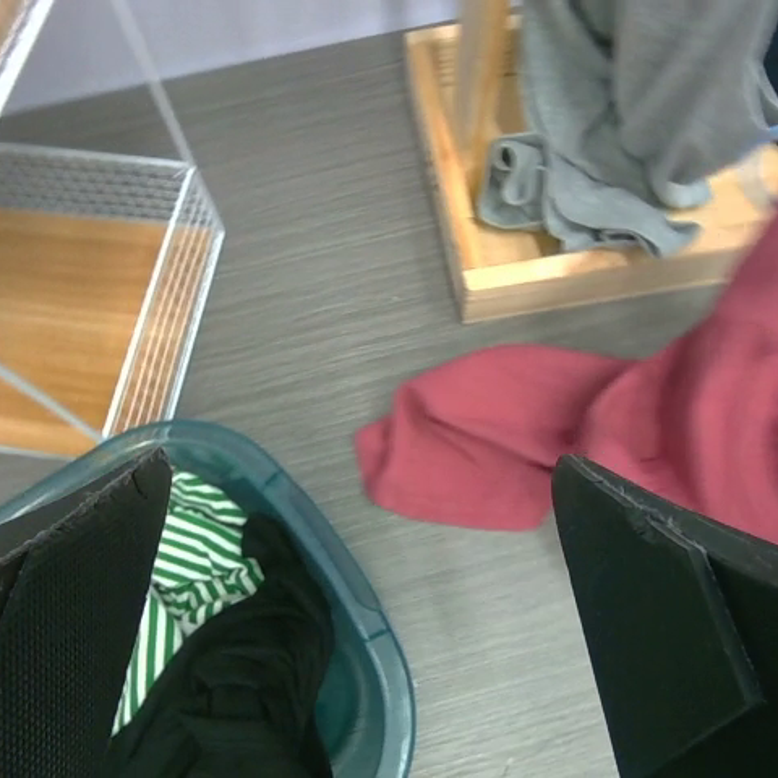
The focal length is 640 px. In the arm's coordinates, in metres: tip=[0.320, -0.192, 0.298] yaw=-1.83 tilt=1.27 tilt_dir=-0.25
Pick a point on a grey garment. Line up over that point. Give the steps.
Grey garment: at (649, 96)
Where the gripper would land: (389, 587)
Offset right in the image ~ 0.152 m
Offset up in the image ~ 0.249 m
Image right, in the arm's axes = (cos(yaw), sin(yaw)) = (cos(-1.83), sin(-1.83)) = (-0.256, -0.967)
Image up, in the arm's axes = (-sin(yaw), cos(yaw)) = (0.967, -0.256)
Move = offset right * image right + offset up * image up = 0.152 * (-0.256, -0.967) + 0.249 * (0.967, -0.256) = (0.202, -0.211) m
Target = tip + move = (0.320, -0.192) + (0.202, -0.211) = (0.522, -0.403) m
Distance to move = sqrt(0.202**2 + (-0.211)**2) = 0.292 m
Lined up to begin with (within 0.02 m)? 0.292 >= 0.02, so no
